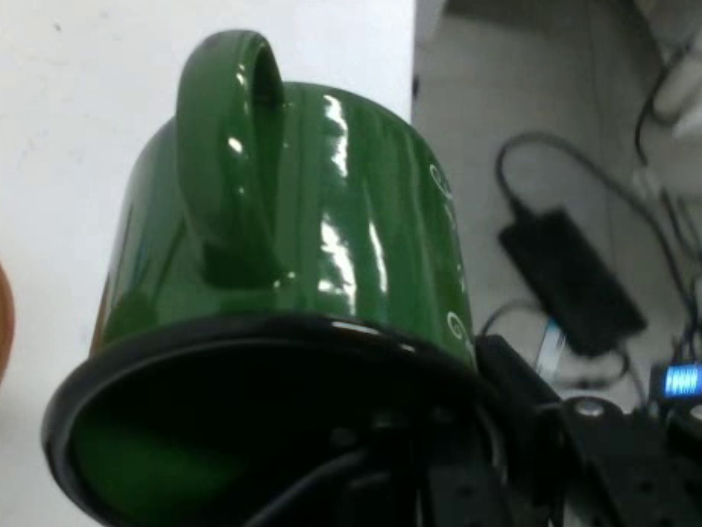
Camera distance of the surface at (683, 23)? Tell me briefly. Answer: Somewhere near 142.8cm.
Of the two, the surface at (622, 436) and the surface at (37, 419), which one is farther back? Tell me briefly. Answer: The surface at (37, 419), I'd say.
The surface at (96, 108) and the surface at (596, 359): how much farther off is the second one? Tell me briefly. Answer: Looks like 66.7cm.
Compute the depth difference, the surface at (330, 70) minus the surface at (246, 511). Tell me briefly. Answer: 46.7cm farther.
